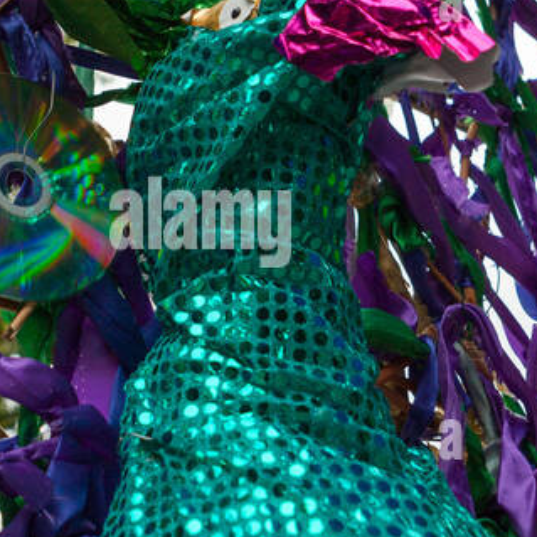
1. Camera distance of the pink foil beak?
The pink foil beak is at a depth of 99.7 cm.
